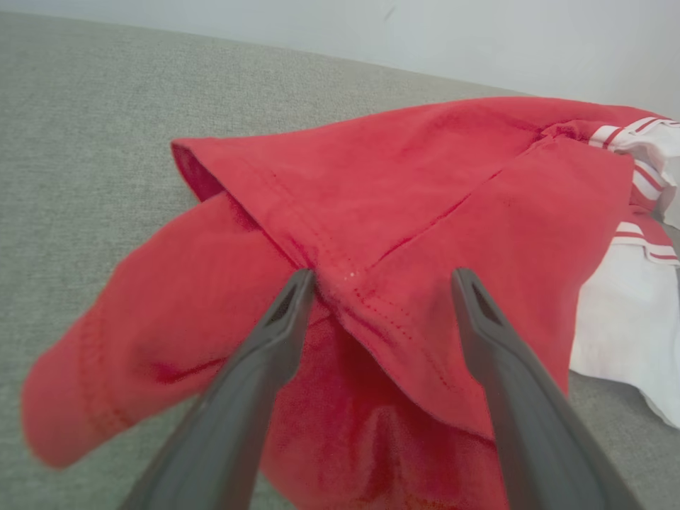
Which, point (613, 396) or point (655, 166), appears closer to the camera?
point (613, 396)

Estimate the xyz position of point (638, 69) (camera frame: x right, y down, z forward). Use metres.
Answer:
(0.525, -0.330, 0.540)

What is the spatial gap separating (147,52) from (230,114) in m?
0.087

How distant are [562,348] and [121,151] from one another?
217 millimetres

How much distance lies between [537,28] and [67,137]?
581 millimetres

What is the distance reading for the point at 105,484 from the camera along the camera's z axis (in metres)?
0.101

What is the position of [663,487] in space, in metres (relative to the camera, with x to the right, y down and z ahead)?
(0.153, 0.111, 0.134)

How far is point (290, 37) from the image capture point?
0.448m

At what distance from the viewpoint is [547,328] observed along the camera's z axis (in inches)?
4.94

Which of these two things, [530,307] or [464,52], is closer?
[530,307]

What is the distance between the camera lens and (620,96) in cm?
57.7

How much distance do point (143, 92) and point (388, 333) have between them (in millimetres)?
202

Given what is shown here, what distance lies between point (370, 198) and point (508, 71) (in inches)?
20.75

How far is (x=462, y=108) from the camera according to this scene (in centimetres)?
19.6

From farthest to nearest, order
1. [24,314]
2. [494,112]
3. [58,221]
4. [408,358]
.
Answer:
1. [494,112]
2. [58,221]
3. [24,314]
4. [408,358]

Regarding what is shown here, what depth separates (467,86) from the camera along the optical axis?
35.5 cm

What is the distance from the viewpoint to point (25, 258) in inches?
5.28

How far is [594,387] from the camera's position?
15.3cm

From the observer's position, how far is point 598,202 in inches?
6.64

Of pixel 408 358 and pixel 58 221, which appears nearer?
pixel 408 358

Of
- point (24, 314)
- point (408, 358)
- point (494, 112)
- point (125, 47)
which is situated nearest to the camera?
point (408, 358)

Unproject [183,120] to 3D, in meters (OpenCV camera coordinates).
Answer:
(-0.084, -0.074, 0.199)

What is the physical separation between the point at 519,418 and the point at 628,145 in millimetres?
257
